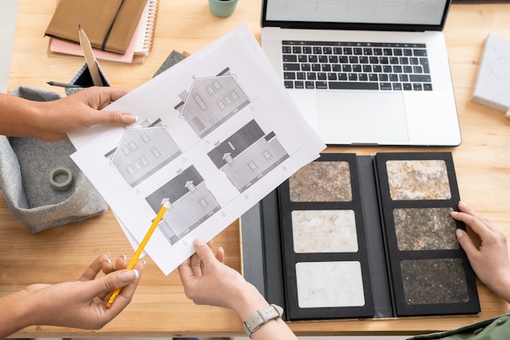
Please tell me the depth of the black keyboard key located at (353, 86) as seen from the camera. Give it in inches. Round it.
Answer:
The depth is 53in.
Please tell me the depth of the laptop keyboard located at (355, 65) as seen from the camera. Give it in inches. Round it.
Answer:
The depth is 54in.
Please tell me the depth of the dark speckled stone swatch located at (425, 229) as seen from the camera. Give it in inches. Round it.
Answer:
The depth is 49in.
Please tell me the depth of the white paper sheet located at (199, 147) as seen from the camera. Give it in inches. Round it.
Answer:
The depth is 46in.
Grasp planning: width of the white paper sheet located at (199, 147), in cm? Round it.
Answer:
I'd say 32cm.
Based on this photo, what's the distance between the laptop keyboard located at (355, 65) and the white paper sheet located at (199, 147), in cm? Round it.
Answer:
About 36cm.
